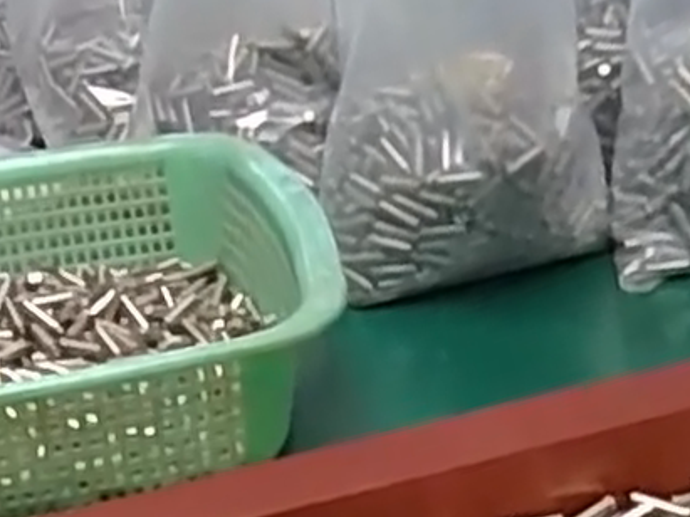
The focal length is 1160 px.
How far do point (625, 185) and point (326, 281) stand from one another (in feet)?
0.677

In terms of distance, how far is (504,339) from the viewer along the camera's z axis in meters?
0.520

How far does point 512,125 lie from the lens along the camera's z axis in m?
0.516

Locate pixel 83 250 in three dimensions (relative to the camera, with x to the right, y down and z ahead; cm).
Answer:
(-12.7, -0.4, 55.4)

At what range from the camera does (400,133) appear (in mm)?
511

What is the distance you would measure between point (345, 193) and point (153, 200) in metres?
0.094

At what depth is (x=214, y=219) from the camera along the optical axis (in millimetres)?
551

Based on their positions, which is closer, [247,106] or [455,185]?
[455,185]

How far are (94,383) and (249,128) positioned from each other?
0.235 metres

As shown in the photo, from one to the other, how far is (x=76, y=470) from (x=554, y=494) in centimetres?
16.0

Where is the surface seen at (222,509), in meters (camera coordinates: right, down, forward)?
(-0.038, 0.076, 0.351)

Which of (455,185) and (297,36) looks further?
(297,36)

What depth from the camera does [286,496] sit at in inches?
13.96

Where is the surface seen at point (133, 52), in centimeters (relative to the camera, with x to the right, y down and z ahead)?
(-12.5, -12.1, 67.2)

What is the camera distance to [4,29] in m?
0.773

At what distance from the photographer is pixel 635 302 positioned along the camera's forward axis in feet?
1.739

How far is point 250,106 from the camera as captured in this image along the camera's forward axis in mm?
568

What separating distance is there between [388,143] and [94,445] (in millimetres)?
199

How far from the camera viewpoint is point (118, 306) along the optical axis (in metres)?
0.465
